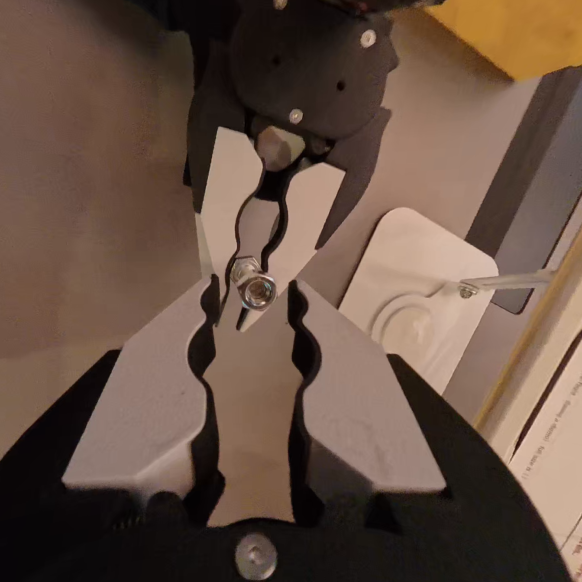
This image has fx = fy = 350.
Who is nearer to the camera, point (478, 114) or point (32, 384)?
point (32, 384)

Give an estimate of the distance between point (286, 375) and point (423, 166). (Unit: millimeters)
~247 mm

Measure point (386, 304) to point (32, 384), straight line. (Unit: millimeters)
~337 mm

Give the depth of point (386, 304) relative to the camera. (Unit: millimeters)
~372 mm

